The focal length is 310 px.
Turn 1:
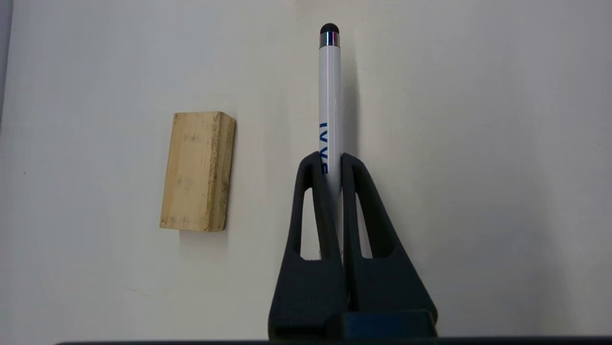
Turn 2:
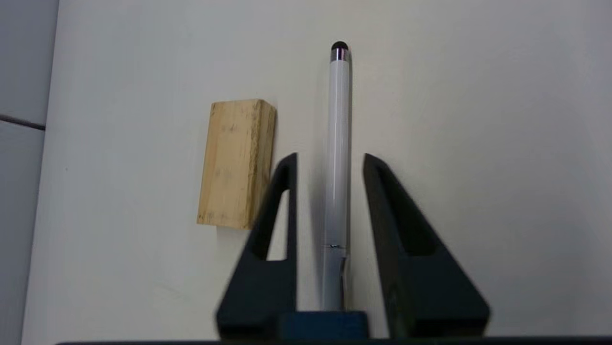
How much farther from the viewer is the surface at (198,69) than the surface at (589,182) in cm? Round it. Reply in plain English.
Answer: The depth of the surface at (198,69) exceeds that of the surface at (589,182) by 8 cm.
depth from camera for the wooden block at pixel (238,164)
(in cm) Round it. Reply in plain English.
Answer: The range from the camera to the wooden block at pixel (238,164) is 14 cm.
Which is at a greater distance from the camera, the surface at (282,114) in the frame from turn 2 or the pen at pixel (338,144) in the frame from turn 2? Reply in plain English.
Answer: Looking at the surface at (282,114) in the frame from turn 2 and the pen at pixel (338,144) in the frame from turn 2, the one further back is the surface at (282,114) in the frame from turn 2.
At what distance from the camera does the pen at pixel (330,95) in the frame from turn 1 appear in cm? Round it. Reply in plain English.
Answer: The z-distance from the camera to the pen at pixel (330,95) in the frame from turn 1 is 12 cm.
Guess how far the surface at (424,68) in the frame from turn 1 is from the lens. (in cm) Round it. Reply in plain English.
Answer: The surface at (424,68) in the frame from turn 1 is at a depth of 14 cm.
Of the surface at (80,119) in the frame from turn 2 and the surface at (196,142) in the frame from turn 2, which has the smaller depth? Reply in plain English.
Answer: In the depth comparison of the surface at (80,119) in the frame from turn 2 and the surface at (196,142) in the frame from turn 2, the closer one is the surface at (196,142) in the frame from turn 2.
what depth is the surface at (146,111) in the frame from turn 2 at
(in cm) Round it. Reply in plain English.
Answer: The distance from the camera to the surface at (146,111) in the frame from turn 2 comes out to 19 cm.
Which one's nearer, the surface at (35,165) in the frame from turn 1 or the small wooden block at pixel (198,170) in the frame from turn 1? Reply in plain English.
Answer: When the surface at (35,165) in the frame from turn 1 and the small wooden block at pixel (198,170) in the frame from turn 1 are compared by distance to the camera, the closer is the small wooden block at pixel (198,170) in the frame from turn 1.
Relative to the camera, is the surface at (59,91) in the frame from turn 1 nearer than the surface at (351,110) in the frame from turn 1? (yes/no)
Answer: no
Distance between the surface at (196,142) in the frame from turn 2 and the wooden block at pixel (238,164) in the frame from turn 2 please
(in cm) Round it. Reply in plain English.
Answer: The distance separating the surface at (196,142) in the frame from turn 2 and the wooden block at pixel (238,164) in the frame from turn 2 is roughly 5 cm.
